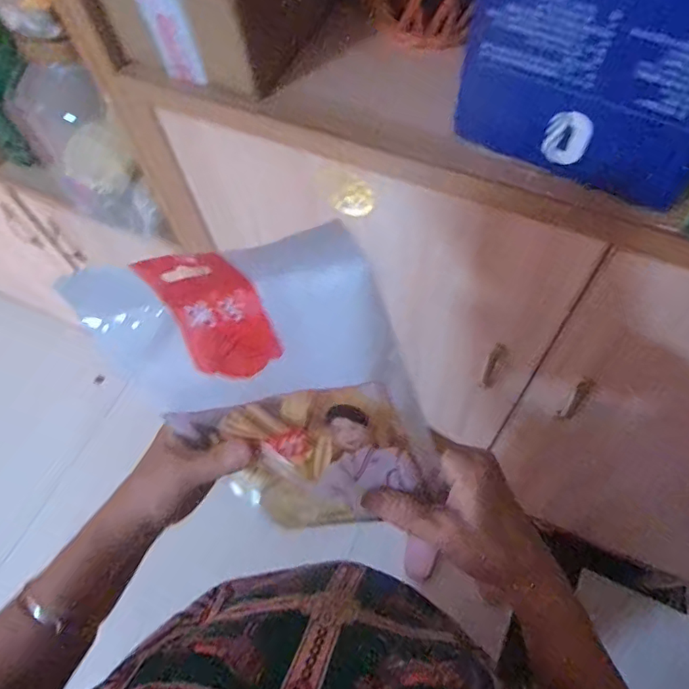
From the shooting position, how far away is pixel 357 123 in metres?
0.491

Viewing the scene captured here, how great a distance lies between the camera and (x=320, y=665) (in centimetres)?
30.7

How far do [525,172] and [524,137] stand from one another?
1.44 inches

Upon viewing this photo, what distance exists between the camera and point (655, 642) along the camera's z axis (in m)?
1.244

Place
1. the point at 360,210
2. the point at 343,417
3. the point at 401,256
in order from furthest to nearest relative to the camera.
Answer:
the point at 401,256, the point at 360,210, the point at 343,417

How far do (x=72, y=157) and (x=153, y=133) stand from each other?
20.5 cm

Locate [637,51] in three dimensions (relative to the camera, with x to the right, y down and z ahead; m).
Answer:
(0.174, -0.174, 0.320)

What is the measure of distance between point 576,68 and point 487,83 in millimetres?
61

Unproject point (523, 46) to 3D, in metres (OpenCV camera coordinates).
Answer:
(0.117, -0.194, 0.351)

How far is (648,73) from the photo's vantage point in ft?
1.070

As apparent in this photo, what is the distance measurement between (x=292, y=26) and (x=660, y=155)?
12.41 inches

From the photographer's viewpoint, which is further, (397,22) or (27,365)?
(27,365)

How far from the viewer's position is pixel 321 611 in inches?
14.33

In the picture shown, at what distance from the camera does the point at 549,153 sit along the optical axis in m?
0.406

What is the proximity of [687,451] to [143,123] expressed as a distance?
1.055 m

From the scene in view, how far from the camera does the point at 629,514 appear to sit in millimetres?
1090

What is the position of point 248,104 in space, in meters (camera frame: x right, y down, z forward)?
(-0.089, -0.224, 0.503)

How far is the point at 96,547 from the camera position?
1.199 feet

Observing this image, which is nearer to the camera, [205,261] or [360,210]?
[205,261]

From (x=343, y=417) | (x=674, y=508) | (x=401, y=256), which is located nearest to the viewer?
(x=343, y=417)

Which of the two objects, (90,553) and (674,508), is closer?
(90,553)

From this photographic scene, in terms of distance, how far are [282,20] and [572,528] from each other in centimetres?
112.1

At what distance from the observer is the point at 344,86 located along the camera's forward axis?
479mm
